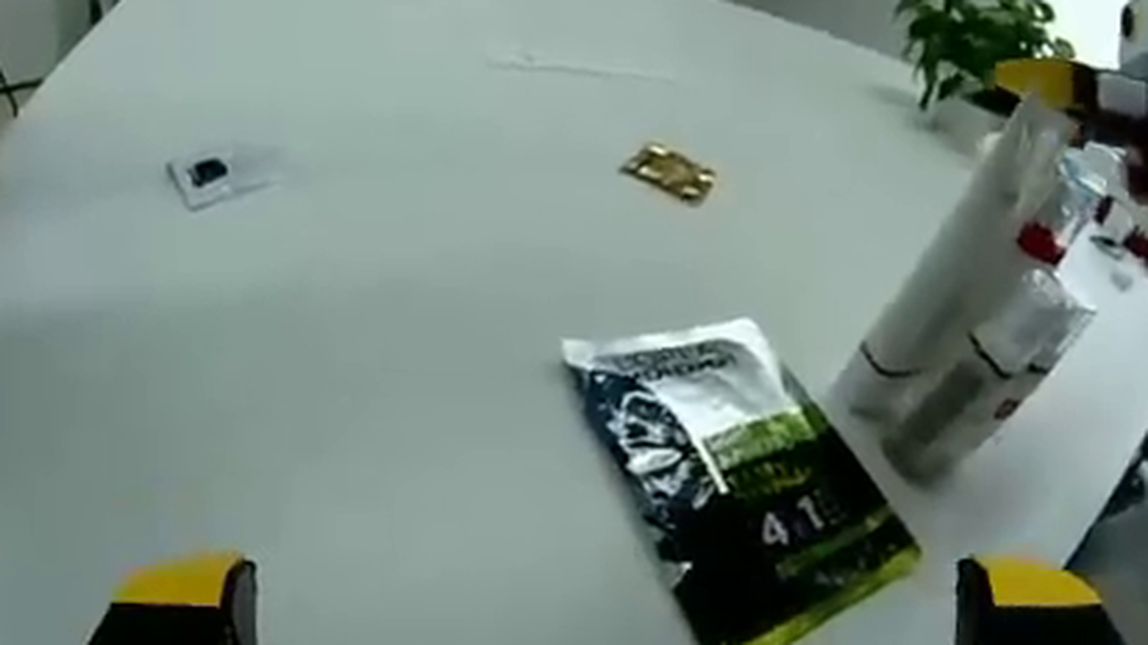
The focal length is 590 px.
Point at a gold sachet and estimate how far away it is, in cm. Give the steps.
Position in the image: (668, 170)
Opposite edges: (634, 154), (709, 191)
Apparent size = √((709 - 634)² + (191 - 154)²) = 84 px
Real size ≈ 6.4 cm
Depth = focal length · real size / apparent size = 590 · 6.4 / 84 = 45.0 cm
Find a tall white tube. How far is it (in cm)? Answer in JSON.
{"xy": [940, 290], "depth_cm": 24.4}
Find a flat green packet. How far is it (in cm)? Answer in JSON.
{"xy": [740, 493], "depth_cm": 23.4}
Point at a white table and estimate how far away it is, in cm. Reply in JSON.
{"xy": [262, 360], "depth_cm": 21.9}
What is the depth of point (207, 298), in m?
0.231
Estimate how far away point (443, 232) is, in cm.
31.4
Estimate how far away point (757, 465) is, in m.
0.247
